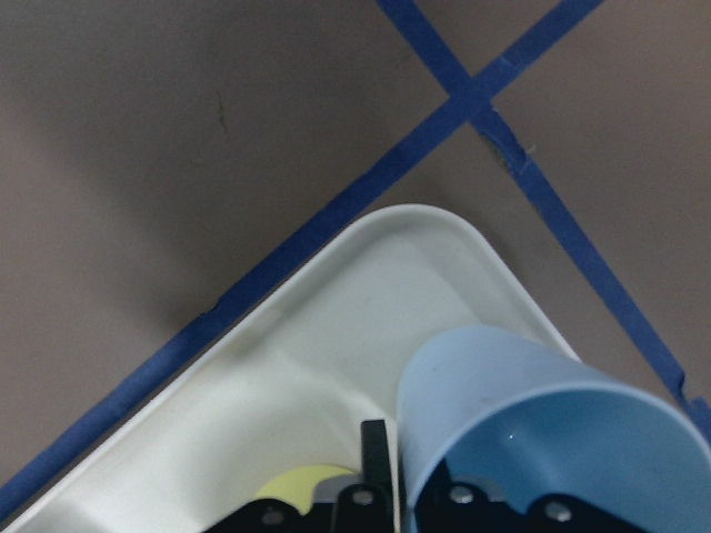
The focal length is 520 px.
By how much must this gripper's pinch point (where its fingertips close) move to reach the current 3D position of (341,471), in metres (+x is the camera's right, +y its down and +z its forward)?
(-0.019, 0.019, 0.034)

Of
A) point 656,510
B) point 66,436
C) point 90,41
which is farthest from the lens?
point 66,436

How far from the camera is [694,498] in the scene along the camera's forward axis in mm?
131

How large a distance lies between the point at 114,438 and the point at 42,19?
5.55 inches

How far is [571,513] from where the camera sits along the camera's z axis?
4.07 inches

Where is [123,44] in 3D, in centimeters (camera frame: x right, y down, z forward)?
(-7.5, -7.2, 16.5)

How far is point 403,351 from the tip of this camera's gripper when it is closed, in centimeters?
4.3

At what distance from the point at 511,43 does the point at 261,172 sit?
0.323 ft

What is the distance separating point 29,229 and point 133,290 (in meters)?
0.039

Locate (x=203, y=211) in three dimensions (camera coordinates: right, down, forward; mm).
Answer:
(-54, -20, 178)

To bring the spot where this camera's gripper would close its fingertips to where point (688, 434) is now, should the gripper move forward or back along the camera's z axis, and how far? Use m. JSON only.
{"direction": "back", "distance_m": 0.027}

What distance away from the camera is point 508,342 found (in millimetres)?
187

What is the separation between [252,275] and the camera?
185 millimetres

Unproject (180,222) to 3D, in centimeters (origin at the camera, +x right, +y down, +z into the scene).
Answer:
(-6.2, -1.6, 17.8)

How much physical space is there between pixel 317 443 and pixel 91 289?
99 millimetres

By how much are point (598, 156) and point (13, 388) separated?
228 millimetres

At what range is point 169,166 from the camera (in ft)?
0.571

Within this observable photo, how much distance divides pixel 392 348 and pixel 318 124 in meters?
0.085

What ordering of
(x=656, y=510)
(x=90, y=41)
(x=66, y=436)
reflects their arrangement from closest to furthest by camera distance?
1. (x=656, y=510)
2. (x=90, y=41)
3. (x=66, y=436)

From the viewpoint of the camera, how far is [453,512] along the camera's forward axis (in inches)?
4.25

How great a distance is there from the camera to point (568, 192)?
194 mm

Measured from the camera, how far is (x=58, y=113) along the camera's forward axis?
0.167 meters

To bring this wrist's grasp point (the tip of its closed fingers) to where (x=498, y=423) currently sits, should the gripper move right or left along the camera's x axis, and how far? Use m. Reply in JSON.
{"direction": "right", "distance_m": 0.040}

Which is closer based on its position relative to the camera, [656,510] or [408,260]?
[656,510]

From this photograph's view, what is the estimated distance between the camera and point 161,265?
180 millimetres

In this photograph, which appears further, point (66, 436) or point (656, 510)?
point (66, 436)
